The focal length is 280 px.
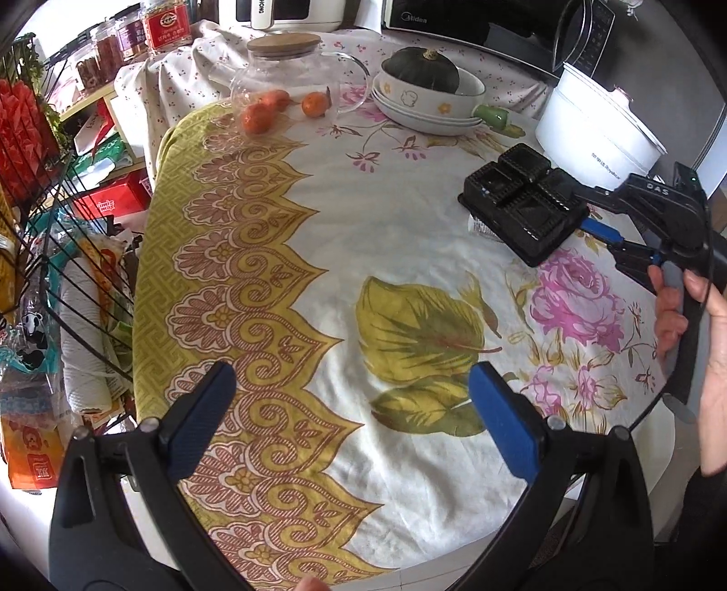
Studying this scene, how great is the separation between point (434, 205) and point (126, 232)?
40.2 cm

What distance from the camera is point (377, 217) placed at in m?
0.25

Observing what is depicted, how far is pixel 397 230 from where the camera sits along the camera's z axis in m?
0.24

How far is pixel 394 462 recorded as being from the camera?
0.508 ft

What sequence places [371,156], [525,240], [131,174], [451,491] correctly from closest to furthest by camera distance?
[451,491], [525,240], [371,156], [131,174]

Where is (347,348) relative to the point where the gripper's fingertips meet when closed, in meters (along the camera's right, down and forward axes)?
(-0.002, 0.009, 0.060)

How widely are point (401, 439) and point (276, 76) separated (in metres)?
0.36

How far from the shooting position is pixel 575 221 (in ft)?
0.67

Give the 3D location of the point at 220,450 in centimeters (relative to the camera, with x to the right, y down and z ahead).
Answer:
(-8.7, 10.9, 14.7)

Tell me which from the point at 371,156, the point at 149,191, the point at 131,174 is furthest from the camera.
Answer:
the point at 149,191

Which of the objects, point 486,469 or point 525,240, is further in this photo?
point 525,240

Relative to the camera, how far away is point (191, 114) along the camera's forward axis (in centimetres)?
32.3

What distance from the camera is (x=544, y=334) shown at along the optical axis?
20.8cm

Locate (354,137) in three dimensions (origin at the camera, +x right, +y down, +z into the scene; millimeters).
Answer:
(4, -182, 310)

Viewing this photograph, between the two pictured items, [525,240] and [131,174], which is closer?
[525,240]

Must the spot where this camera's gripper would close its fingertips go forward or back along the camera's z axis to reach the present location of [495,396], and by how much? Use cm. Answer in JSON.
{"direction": "back", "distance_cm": 4.7}

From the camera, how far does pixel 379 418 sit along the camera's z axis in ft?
0.56

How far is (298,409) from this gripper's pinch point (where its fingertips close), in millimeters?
69

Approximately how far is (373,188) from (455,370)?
186mm

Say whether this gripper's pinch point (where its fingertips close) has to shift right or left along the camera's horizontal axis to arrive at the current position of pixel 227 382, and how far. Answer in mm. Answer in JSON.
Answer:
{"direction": "left", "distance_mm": 48}

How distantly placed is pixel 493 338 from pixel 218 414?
0.660ft

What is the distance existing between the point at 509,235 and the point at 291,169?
228 mm

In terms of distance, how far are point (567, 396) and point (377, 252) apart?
0.720 ft

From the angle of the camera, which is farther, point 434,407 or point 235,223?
point 235,223

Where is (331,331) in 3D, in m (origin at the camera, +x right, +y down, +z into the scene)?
(-0.014, 0.032, 0.196)

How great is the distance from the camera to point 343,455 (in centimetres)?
15.6

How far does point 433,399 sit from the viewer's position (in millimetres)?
178
